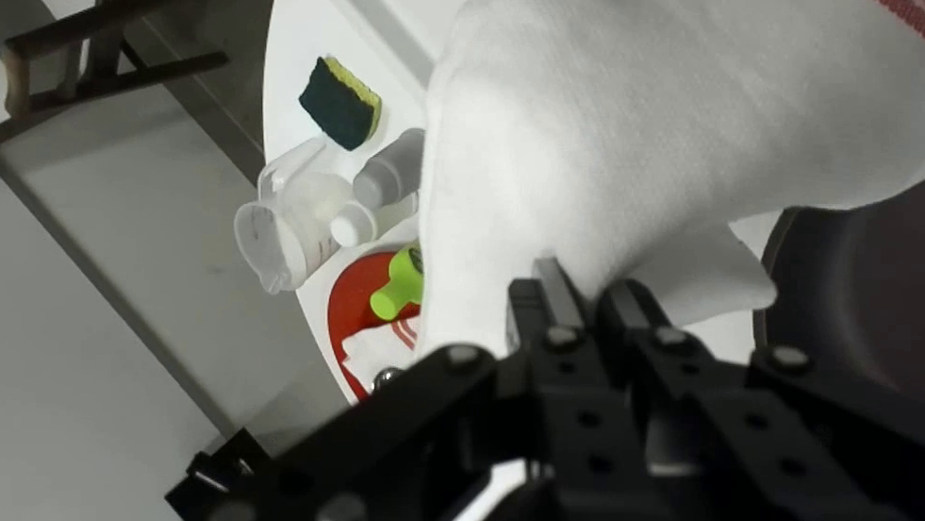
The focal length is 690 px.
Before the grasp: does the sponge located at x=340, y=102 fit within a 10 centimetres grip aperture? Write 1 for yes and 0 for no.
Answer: 1
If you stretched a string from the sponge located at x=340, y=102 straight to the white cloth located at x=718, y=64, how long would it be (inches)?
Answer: The distance is about 16.6 inches.
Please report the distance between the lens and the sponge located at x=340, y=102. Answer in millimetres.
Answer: About 554 millimetres from the camera.
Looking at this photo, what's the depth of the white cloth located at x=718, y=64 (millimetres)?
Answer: It's 163 millimetres away.
